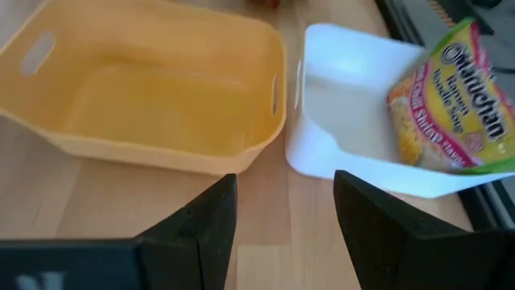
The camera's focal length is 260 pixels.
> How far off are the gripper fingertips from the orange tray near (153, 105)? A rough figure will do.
21 centimeters.
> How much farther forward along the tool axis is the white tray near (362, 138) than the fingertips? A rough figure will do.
19 centimeters.
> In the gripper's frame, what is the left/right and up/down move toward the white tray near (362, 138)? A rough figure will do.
Right 11 centimeters, down 4 centimeters.
